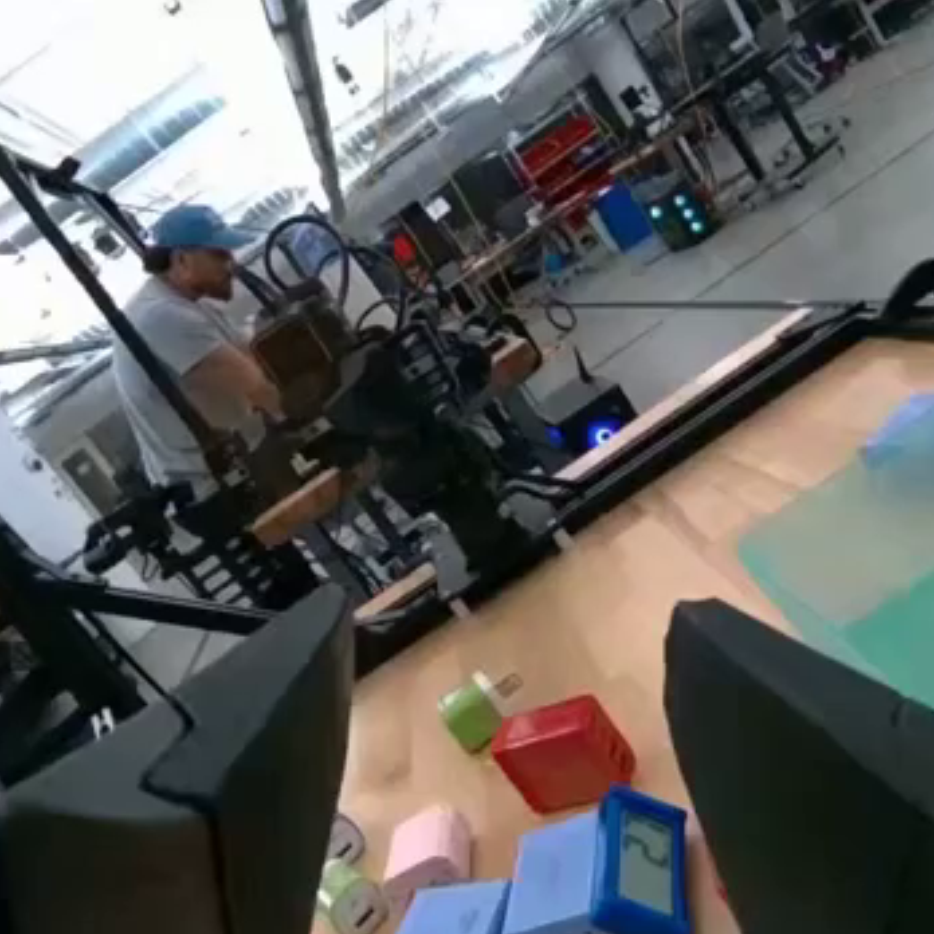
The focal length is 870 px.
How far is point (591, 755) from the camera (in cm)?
41.8
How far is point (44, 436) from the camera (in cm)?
503.1
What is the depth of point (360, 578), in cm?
209.9
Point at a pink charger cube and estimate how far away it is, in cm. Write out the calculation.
Location: (433, 833)
Edge pixels: (384, 870), (470, 833)
Size in pixels = sqrt((470 - 384)^2 + (870 - 833)^2) = 94 px
Real size: about 4.7 cm
Distance from the camera = focal length * real size / size in pixels = 870 * 4.7 / 94 = 43.5 cm
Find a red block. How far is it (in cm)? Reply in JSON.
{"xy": [559, 747], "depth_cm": 42.0}
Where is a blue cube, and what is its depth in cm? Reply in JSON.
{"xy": [471, 913], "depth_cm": 37.0}
